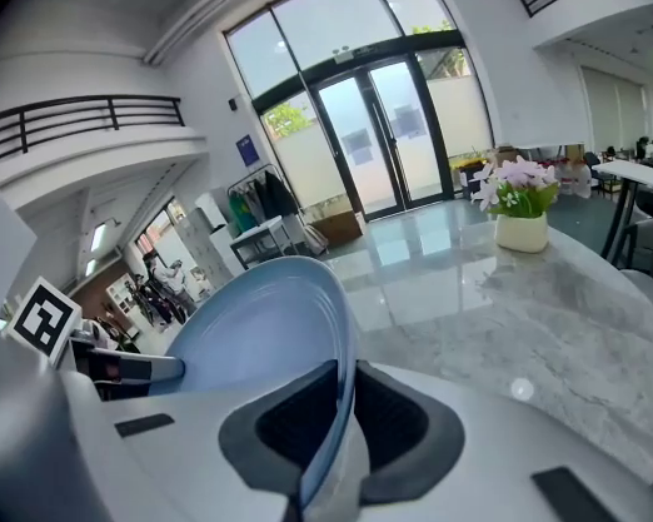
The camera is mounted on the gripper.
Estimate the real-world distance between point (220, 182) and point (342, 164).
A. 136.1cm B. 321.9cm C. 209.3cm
C
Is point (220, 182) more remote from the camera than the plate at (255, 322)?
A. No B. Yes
B
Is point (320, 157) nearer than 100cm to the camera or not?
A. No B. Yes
A
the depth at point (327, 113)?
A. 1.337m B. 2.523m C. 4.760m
B
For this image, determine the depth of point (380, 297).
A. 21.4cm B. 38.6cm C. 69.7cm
B
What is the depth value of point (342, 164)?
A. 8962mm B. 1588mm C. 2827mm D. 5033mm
C
